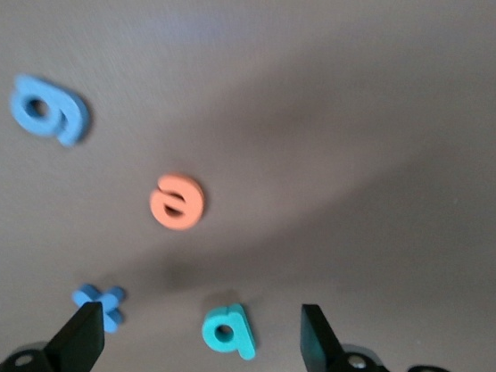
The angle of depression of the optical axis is 74°.
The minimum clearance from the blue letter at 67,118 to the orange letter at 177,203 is 4 centimeters.
